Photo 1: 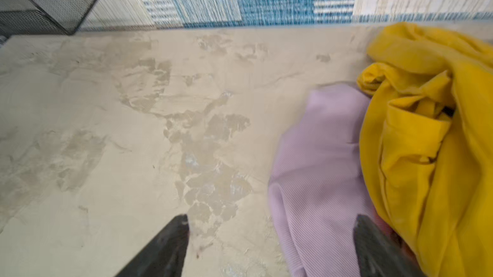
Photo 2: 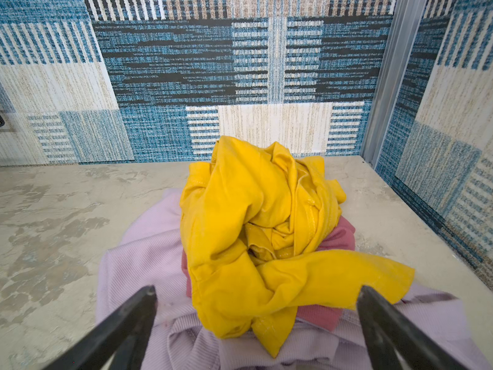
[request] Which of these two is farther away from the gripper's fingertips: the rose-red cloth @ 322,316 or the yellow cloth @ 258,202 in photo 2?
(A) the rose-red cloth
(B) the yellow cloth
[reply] A
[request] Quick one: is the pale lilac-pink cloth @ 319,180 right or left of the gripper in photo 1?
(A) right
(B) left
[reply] A
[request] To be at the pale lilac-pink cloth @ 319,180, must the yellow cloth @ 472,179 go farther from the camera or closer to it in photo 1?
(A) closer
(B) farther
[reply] B
